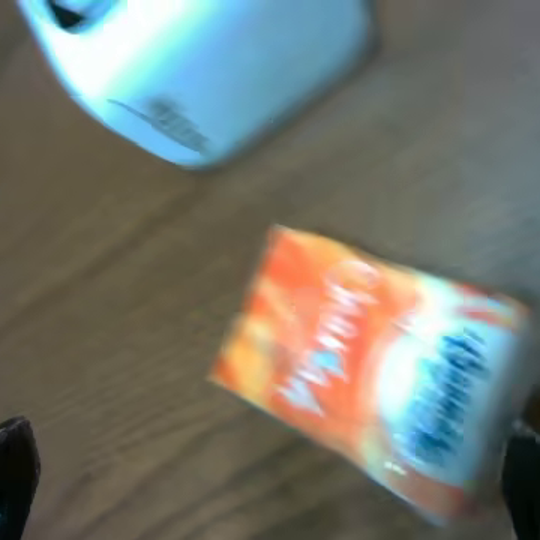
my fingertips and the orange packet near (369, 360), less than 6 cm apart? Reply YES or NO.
YES

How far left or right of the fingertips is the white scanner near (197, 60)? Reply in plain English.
Looks like 2.2 cm to the left.

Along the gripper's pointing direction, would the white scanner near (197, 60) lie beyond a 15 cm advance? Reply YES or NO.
NO

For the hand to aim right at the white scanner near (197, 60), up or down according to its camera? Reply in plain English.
Shift up.

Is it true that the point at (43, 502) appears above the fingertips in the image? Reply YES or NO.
NO.

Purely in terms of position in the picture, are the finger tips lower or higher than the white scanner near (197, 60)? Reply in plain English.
The finger tips are lower in the picture.

